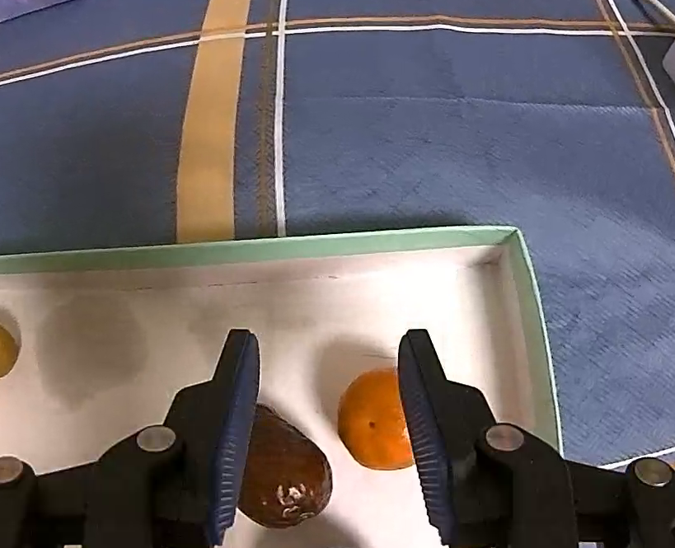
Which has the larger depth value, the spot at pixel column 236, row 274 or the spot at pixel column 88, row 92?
the spot at pixel column 88, row 92
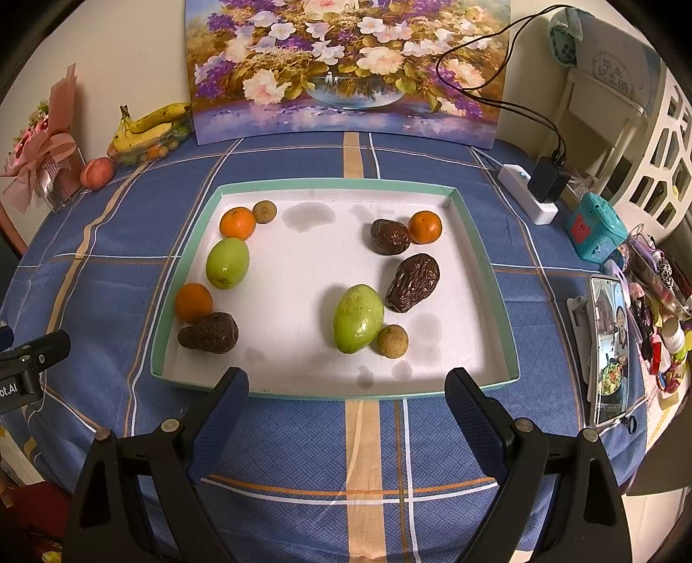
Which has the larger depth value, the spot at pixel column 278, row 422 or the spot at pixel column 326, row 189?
the spot at pixel column 326, row 189
